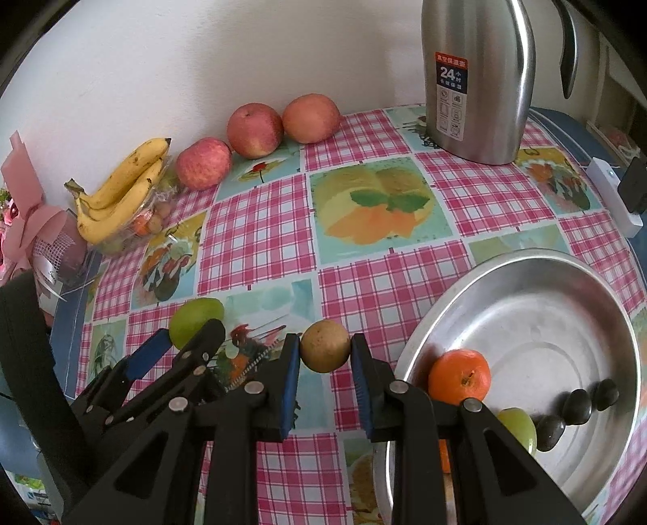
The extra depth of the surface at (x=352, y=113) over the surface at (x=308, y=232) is 9.4 cm.
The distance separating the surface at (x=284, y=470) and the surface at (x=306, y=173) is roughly 28.3 cm.
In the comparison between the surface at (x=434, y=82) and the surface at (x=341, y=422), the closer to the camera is the surface at (x=341, y=422).
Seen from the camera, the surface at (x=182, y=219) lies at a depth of 29.4 cm.
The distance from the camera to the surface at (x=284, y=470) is 13.8 cm.
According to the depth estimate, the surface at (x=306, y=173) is 26.0 cm from the camera.
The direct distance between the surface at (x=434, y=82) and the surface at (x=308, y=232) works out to 21.1 cm.
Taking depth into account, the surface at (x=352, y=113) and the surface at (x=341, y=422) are 38.6 cm apart.
